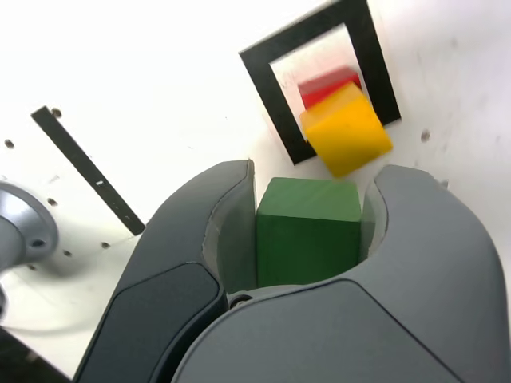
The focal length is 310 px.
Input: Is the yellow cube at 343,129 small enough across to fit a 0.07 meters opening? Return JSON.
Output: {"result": true}
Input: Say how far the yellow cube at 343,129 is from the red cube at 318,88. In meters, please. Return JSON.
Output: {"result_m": 0.049}
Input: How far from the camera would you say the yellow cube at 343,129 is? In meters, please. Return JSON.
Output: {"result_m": 0.182}
